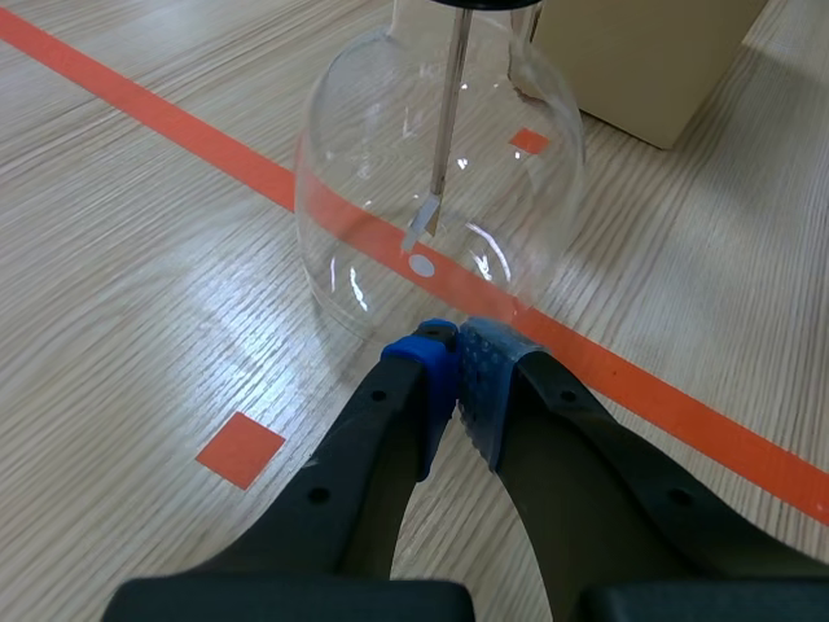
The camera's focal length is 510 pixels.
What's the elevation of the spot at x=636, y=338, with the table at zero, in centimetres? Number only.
0.0
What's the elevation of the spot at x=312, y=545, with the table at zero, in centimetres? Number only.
9.7
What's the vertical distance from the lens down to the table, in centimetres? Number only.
16.3
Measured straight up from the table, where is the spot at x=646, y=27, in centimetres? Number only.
5.4
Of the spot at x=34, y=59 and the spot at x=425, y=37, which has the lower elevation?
spot at x=34, y=59
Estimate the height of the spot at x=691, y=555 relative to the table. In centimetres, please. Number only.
10.5
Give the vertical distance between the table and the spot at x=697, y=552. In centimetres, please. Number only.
10.4
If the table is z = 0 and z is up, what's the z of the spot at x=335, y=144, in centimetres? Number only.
7.1
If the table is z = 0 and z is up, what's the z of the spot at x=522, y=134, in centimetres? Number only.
7.9
